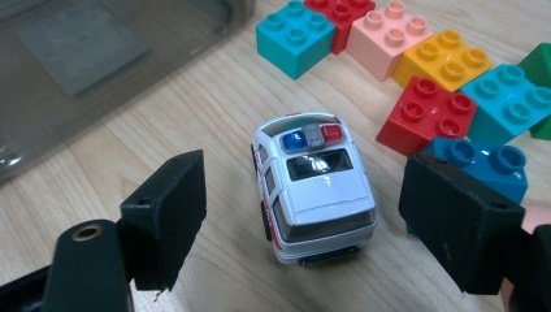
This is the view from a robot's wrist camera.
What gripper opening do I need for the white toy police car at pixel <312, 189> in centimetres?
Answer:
3.9
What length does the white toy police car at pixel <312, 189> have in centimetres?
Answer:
5.7
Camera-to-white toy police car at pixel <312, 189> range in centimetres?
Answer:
9.0
